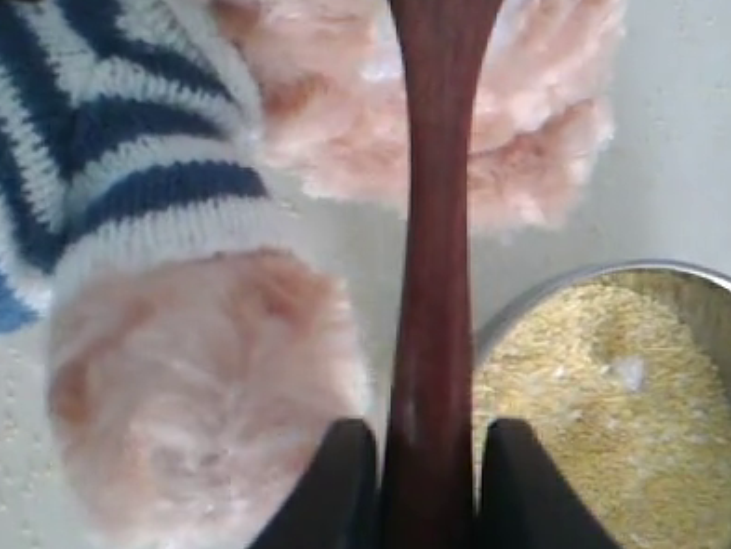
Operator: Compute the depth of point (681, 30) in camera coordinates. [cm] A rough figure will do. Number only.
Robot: 35
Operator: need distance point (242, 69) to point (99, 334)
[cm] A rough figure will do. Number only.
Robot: 5
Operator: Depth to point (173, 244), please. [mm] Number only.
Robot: 146
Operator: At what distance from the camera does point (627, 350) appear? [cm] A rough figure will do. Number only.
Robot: 28
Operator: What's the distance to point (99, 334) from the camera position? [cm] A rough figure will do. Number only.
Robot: 14
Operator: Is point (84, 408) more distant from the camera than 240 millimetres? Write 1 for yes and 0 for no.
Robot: 0
